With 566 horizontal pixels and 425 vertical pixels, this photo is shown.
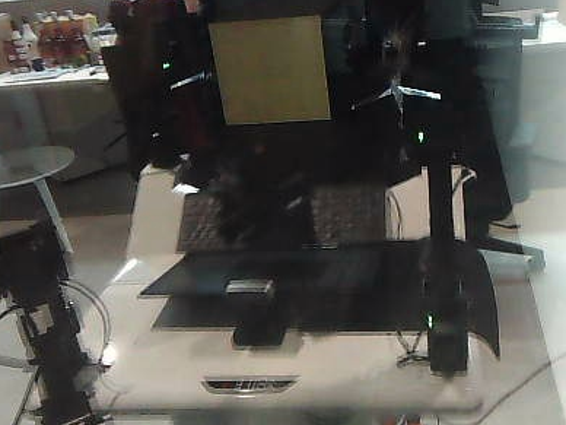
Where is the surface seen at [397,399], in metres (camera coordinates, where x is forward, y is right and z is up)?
(0.946, 0.164, -0.267)

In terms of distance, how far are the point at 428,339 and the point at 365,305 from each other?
0.478 feet

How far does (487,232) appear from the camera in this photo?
2630 millimetres

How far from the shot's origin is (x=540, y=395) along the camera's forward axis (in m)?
1.908

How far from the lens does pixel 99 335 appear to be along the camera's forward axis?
1.201 m

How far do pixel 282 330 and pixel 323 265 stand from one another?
159 mm

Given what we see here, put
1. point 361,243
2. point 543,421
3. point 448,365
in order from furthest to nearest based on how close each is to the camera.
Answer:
point 543,421, point 361,243, point 448,365

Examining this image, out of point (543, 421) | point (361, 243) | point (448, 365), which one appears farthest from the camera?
point (543, 421)

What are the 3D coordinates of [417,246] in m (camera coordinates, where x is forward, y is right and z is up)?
(1.296, 0.267, -0.067)

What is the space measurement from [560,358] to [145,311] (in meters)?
1.393

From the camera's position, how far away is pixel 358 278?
115.8 centimetres

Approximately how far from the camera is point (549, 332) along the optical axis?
2.171m

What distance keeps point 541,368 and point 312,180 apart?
1.083m

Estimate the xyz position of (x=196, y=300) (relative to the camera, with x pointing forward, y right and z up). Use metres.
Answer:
(1.210, -0.153, -0.156)

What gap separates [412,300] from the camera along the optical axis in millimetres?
1129

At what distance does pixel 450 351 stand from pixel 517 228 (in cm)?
197.4

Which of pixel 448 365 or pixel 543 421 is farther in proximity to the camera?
pixel 543 421

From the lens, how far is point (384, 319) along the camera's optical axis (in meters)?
1.104

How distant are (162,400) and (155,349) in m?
0.133

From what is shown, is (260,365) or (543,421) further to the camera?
(543,421)

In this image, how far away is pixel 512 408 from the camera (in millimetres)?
1878

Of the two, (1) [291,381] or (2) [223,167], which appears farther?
(2) [223,167]

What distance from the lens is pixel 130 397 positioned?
3.410 ft
